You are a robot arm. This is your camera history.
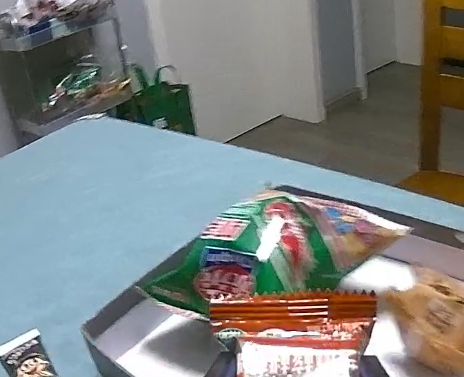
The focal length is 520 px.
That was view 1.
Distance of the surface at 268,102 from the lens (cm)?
259.6 cm
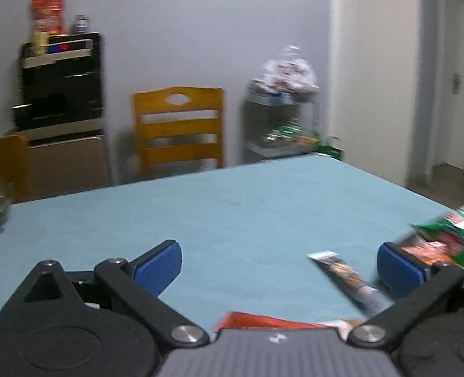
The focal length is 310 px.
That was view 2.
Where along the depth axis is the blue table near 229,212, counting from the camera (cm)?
53.3 cm
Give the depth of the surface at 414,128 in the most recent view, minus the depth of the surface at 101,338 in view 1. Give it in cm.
191.2 cm
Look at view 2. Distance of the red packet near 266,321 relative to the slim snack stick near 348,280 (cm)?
11.2 cm
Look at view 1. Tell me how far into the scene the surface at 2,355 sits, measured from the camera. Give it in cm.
31.8 cm
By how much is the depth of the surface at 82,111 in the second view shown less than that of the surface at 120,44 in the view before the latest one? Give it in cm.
31.9 cm
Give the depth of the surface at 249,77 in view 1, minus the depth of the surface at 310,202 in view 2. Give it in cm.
188.1 cm
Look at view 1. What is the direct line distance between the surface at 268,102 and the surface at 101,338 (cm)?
238.1 cm
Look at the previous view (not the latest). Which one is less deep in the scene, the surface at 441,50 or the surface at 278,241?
The surface at 278,241
